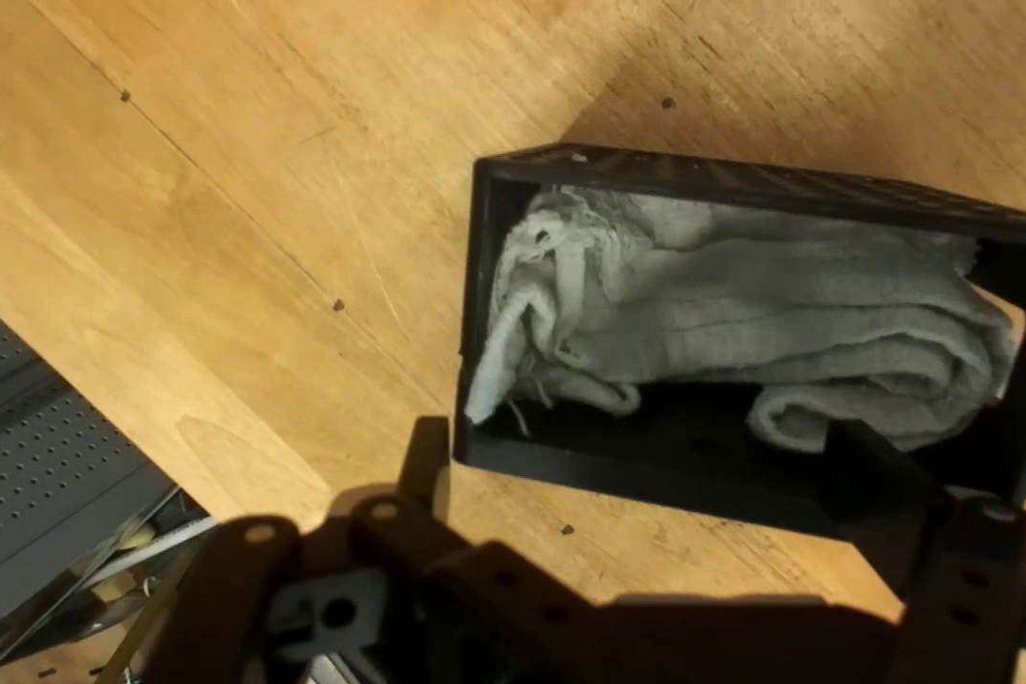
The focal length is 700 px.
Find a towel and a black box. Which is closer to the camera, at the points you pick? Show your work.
Towel: at (750, 305), depth ≈ 19.6 cm
Black box: at (617, 465), depth ≈ 17.4 cm
Compare the depths: 17.4 < 19.6
Closer to the camera: black box
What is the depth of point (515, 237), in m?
0.18
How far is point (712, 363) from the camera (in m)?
0.20
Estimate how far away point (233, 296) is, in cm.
34.1
